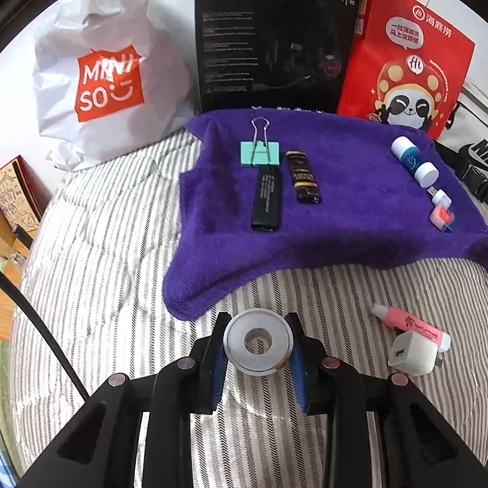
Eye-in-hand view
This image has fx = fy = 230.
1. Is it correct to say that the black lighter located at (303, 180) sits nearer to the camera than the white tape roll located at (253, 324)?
no
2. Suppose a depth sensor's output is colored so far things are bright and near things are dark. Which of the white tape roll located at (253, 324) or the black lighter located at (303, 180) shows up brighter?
the black lighter
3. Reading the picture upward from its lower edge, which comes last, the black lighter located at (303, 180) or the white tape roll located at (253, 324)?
the black lighter
